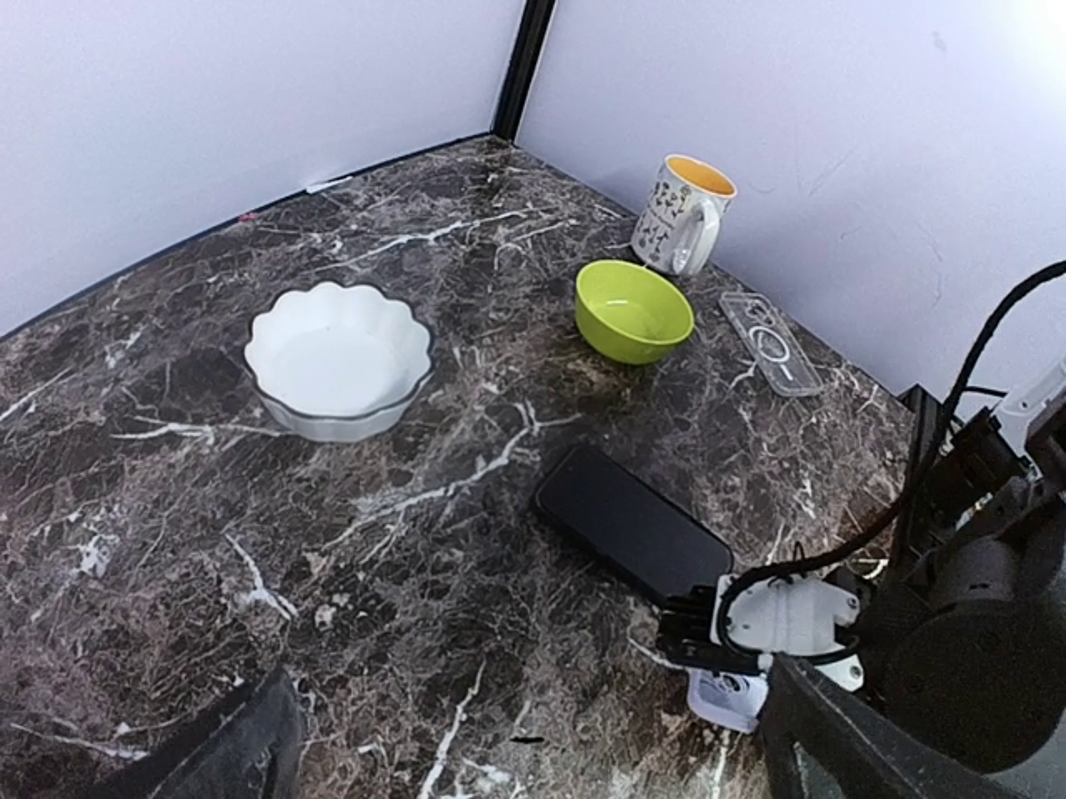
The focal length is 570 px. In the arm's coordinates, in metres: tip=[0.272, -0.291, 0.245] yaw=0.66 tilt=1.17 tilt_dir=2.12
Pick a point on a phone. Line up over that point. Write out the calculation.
Phone: at (605, 508)
Where the gripper would land: (420, 783)
Gap right in the image ≈ 0.115 m
Gap up in the image ≈ 0.191 m
Image right, in the arm's axes = (cos(yaw), sin(yaw)) = (cos(0.66), sin(0.66)) = (0.790, 0.613)
Image up, in the arm's axes = (-sin(yaw), cos(yaw)) = (-0.613, 0.790)
Move = gap right × image right + gap up × image up = 0.115 × (0.790, 0.613) + 0.191 × (-0.613, 0.790) = (-0.026, 0.221) m
New position = tip + move = (0.272, -0.291) + (-0.026, 0.221) = (0.246, -0.070) m
Distance to move = √((-0.026)² + 0.221²) = 0.223 m
Already lined up (within 0.02 m)? 0.223 ≥ 0.02, so no
